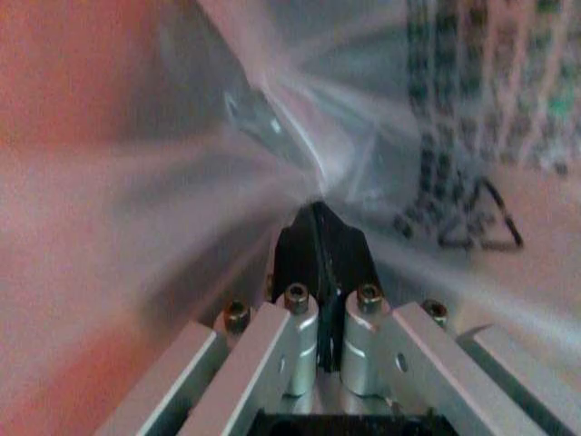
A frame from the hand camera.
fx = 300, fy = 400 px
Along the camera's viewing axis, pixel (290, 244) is 0.114 m out.
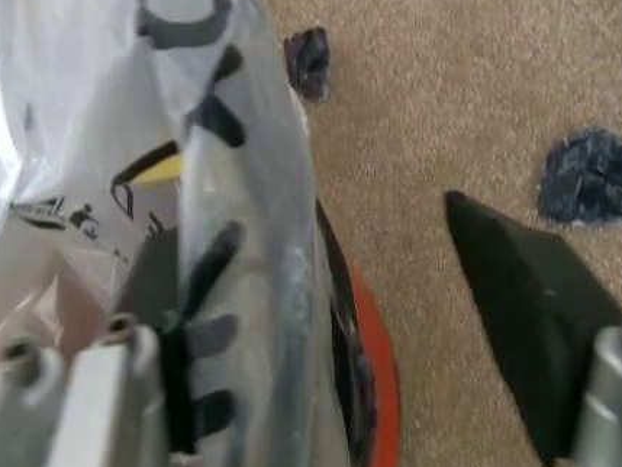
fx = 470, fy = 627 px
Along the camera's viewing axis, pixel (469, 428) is 0.333 m out.
